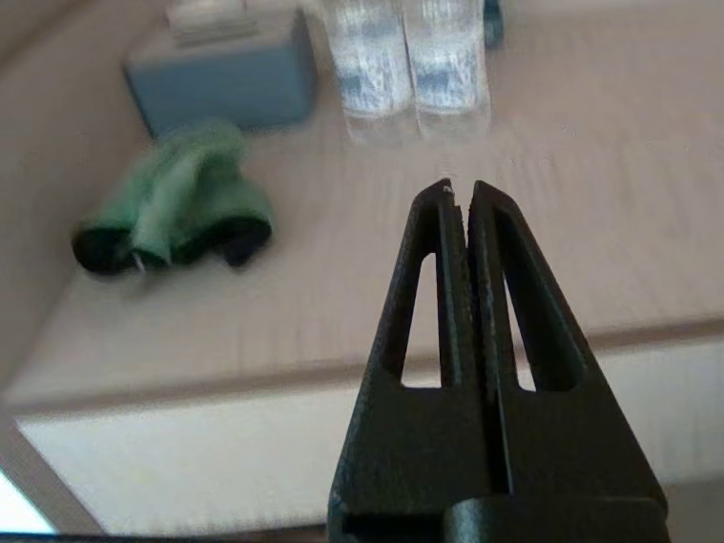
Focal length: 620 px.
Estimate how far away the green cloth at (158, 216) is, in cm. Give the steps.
True size ≈ 13.2 cm
Edges: (73, 247), (251, 183)
Apparent size = √((251 - 73)² + (247 - 183)²) = 189 px
Distance from the camera = focal length · true size / apparent size = 620 · 13.2 / 189 = 43.3 cm
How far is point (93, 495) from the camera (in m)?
0.420
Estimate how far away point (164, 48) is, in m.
0.593
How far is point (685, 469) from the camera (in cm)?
42.3
